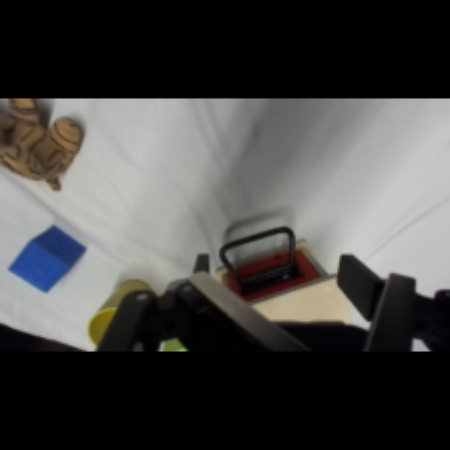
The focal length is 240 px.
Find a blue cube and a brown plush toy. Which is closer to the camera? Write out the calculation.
Blue cube: at (51, 256), depth ~ 31.6 cm
Brown plush toy: at (17, 153), depth ~ 24.3 cm
Depths: 24.3 < 31.6
Closer: brown plush toy
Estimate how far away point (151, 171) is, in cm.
33.3
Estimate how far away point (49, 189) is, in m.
0.332
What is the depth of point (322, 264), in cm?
40.7
